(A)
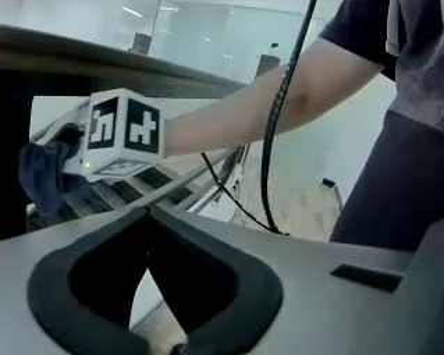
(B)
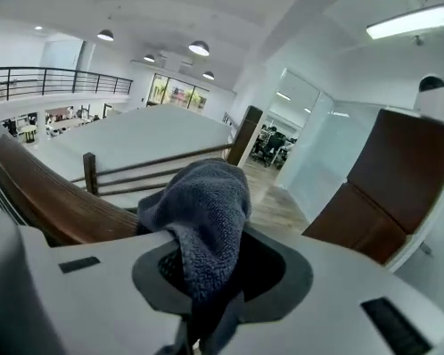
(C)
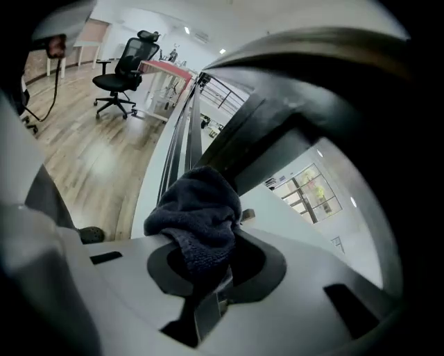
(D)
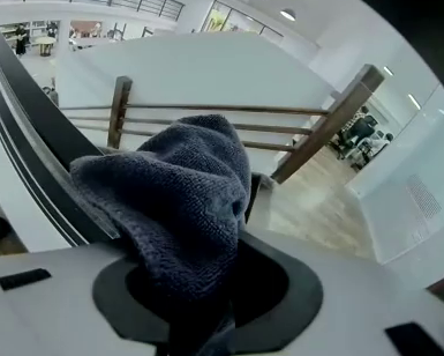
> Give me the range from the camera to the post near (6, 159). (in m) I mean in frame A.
Somewhere near 0.18 m.
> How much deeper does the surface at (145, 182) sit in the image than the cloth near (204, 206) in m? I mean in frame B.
1.68 m farther.
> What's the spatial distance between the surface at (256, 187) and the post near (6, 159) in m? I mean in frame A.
approx 2.48 m
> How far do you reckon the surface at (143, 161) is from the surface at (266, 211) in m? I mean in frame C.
I'd say 1.78 m.
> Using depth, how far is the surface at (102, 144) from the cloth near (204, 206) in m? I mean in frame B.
The distance is about 2.31 m.
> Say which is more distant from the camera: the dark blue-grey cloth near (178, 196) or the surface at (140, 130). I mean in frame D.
It would be the surface at (140, 130).
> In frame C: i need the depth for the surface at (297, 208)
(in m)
Looks like 5.71 m.
